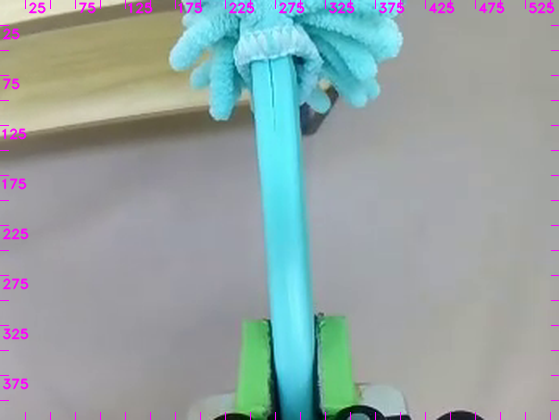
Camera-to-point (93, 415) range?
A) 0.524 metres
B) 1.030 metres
A)
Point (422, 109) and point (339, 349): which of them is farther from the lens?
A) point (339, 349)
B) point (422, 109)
B)
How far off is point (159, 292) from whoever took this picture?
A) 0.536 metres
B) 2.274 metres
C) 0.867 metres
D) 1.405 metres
A)
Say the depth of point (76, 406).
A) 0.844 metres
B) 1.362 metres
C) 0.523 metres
C)
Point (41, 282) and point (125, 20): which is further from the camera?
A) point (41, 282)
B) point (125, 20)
A)
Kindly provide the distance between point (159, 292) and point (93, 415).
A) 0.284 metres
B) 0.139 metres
B)
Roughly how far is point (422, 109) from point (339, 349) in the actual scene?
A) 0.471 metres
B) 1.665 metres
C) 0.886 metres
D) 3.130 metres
A)
